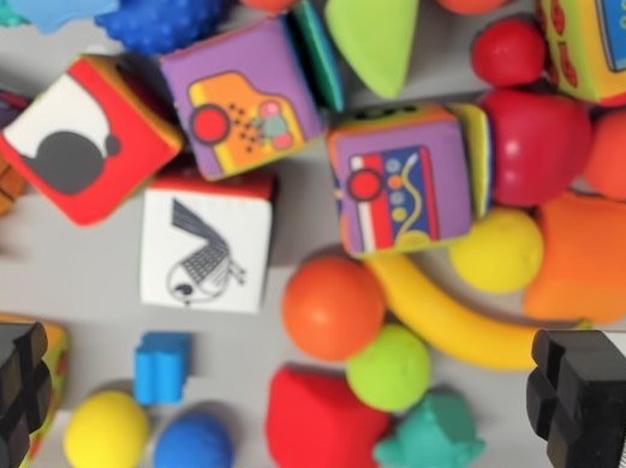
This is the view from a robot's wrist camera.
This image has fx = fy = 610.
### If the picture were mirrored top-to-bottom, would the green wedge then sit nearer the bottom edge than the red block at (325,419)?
Yes.

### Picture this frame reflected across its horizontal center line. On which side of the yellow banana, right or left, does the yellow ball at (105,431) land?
Left.

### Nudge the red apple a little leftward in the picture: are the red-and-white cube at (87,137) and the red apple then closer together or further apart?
Closer together.

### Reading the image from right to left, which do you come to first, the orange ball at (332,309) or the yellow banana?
The yellow banana.

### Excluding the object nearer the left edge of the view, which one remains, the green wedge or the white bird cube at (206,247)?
The green wedge.

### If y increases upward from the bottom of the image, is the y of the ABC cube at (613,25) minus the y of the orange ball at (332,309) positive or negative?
Positive.

